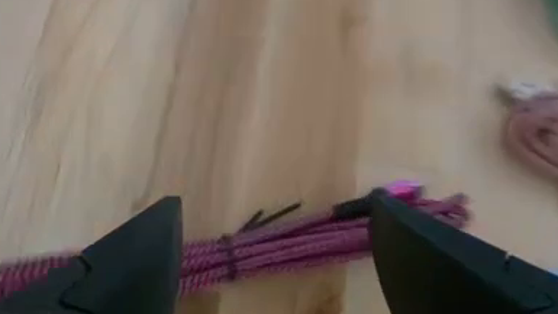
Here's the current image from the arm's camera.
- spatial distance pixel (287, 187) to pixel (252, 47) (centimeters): 6.0
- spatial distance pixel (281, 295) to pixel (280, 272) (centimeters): 0.8
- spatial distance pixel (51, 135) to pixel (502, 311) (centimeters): 15.2
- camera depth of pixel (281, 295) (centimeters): 16.7
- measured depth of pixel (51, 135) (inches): 6.5
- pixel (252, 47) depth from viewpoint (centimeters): 19.1
